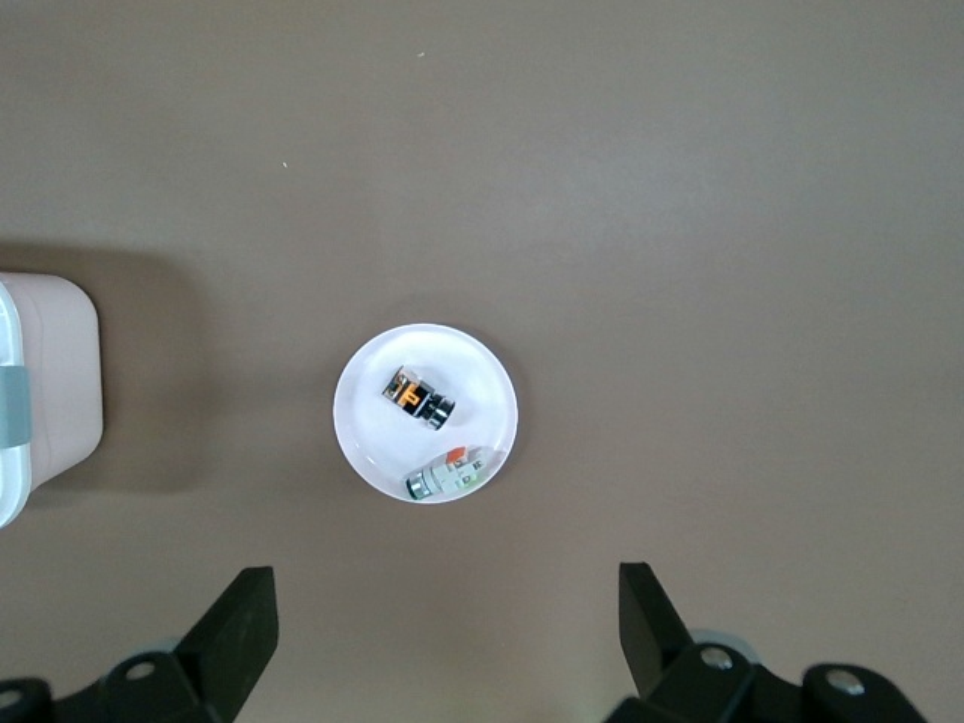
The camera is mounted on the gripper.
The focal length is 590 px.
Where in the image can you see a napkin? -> I can't see the napkin here.
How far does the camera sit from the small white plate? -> 597 mm.
